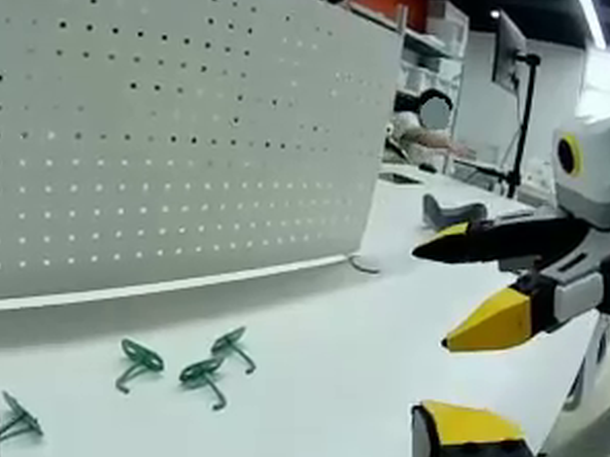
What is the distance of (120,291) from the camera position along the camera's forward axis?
1.498ft

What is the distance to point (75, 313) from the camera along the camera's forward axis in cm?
38.9

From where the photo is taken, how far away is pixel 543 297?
210mm

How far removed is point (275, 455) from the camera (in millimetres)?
290

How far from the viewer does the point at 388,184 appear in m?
1.516

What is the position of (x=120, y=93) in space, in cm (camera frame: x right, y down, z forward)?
(-17.0, -12.9, 37.0)

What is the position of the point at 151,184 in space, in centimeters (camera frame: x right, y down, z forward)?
(-15.8, -4.6, 42.9)

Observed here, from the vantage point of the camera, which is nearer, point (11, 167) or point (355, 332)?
point (11, 167)

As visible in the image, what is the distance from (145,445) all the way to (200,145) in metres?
0.310

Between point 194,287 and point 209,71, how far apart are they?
0.831ft

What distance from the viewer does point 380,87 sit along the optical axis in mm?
635

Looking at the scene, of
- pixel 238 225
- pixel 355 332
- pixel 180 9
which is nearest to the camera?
pixel 180 9

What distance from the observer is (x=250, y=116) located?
0.487 meters

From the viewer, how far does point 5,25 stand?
271 millimetres

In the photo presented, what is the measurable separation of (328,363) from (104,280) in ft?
0.826

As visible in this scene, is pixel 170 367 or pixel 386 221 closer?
pixel 170 367

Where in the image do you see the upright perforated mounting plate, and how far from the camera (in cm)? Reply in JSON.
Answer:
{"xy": [85, 141], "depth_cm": 36.3}

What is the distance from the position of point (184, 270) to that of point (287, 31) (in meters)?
0.311
